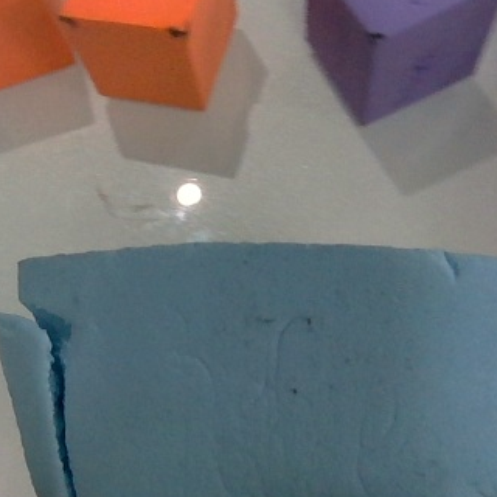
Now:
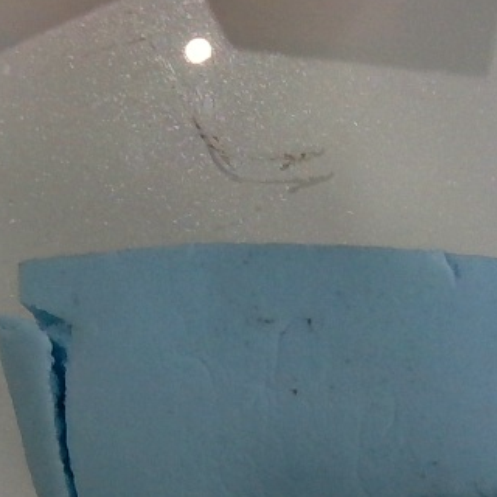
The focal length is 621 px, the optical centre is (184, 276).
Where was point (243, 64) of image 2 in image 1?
[126, 168]
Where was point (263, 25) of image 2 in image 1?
[138, 151]
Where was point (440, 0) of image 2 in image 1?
[219, 147]
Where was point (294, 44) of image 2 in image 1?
[151, 161]
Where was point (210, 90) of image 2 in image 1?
[109, 179]
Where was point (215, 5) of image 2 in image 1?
[117, 140]
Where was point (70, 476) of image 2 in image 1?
on the gripper
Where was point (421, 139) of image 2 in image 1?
[204, 208]
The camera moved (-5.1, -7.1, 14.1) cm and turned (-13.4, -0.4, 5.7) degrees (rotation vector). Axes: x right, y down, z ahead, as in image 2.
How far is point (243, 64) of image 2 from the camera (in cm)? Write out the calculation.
Same point in image 1: (126, 168)
Lens distortion: small
With the camera's turn undone = (126, 168) rotated by (13.4, 0.4, -5.7) degrees = (108, 16)
Parallax in x = 108 - 243 = -135 px
Pixels from centre = 108 - 184 = -76 px
Depth = (focal length · move right - pixels from centre · move ahead) / parallax = (621 · (-5.1) - (-76) · 14.1) / (-135) = (-3167.1 - (-1071.6)) / (-135) = -2095.5 / (-135) = 15.5 cm
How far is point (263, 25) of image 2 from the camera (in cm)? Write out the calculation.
Same point in image 1: (138, 151)
Lens distortion: small
With the camera's turn undone = (138, 151) rotated by (13.4, 0.4, -5.7) degrees = (118, -5)
Parallax in x = 118 - 263 = -145 px
Pixels from centre = 118 - 184 = -66 px
Depth = (focal length · move right - pixels from centre · move ahead) / parallax = (621 · (-5.1) - (-66) · 14.1) / (-145) = (-3167.1 - (-930.6)) / (-145) = -2236.5 / (-145) = 15.4 cm
